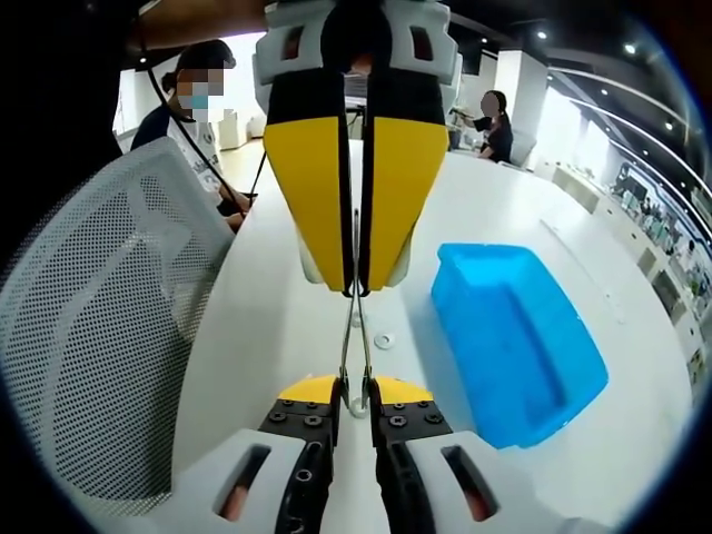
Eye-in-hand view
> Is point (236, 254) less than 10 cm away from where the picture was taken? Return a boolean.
false
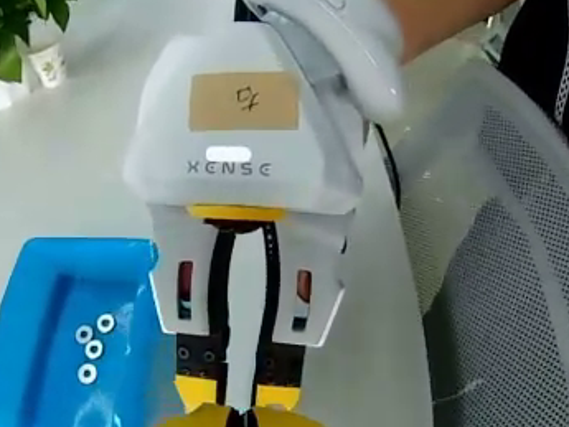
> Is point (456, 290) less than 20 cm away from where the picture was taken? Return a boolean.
false
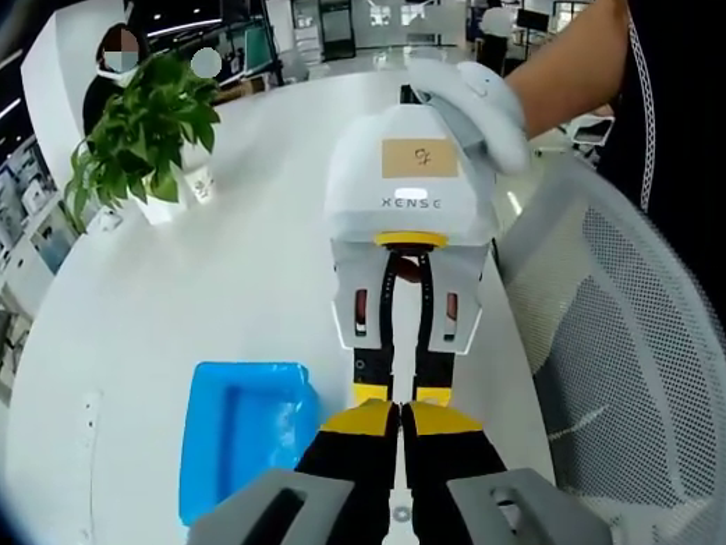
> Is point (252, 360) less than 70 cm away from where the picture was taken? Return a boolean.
true
